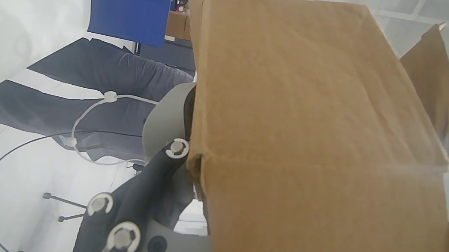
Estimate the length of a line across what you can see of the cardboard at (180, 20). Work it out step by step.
Actual span ≈ 8.9 cm
Edge pixels: (177, 37), (182, 12)
Span in the image = √((182 - 177)² + (37 - 12)²) = 25 px
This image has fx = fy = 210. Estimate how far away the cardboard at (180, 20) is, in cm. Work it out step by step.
Distance = focal length × actual span / span in the image = 210 × 8.9 / 25 = 74.8 cm
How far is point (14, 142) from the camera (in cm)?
123.8
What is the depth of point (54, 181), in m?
1.891
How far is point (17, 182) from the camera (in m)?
1.390
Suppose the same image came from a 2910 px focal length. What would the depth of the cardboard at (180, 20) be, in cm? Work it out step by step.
Distance = focal length × actual span / span in the image = 2910 × 8.9 / 25 = 1036.0 cm
